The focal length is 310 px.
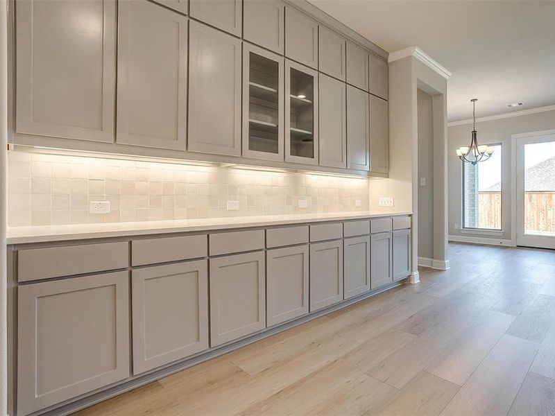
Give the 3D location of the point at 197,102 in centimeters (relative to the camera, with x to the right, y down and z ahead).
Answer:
(-58, -76, 224)

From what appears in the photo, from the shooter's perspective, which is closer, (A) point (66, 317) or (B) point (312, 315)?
(A) point (66, 317)

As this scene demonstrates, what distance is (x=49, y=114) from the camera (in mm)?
1689

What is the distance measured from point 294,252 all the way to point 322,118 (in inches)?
58.9

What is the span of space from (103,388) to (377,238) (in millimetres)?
2706

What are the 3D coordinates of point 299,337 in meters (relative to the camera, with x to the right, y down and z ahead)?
(0.17, 1.02, 2.41)

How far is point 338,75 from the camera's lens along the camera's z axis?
3.33 meters

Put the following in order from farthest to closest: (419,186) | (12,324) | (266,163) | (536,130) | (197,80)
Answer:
1. (536,130)
2. (419,186)
3. (266,163)
4. (197,80)
5. (12,324)

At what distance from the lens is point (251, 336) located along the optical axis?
7.56 ft

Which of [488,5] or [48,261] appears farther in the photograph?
[488,5]

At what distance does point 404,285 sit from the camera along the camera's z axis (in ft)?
12.6

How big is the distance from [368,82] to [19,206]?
11.7ft

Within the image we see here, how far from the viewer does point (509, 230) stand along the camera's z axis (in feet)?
21.8

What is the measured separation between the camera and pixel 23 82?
1.61m

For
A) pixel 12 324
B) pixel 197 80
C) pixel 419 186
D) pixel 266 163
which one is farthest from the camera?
pixel 419 186

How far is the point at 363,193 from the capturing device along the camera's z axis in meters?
4.18

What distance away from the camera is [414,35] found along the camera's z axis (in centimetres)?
356

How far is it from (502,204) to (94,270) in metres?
7.87

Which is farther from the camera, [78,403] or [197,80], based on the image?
[197,80]

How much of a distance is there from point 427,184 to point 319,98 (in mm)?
2632

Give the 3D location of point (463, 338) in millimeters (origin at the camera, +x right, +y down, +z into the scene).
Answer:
(1436, 1010, 2339)

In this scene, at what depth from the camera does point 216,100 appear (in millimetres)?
2339

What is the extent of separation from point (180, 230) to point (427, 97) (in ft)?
14.6
